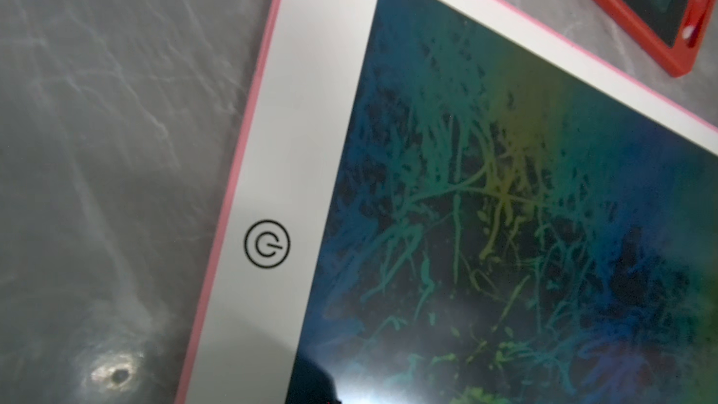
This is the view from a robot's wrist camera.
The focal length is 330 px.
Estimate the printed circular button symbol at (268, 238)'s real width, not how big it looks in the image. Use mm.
The breadth of the printed circular button symbol at (268, 238) is about 12 millimeters.
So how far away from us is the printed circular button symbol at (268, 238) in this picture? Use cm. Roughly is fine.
The printed circular button symbol at (268, 238) sits 9 centimeters from the camera.
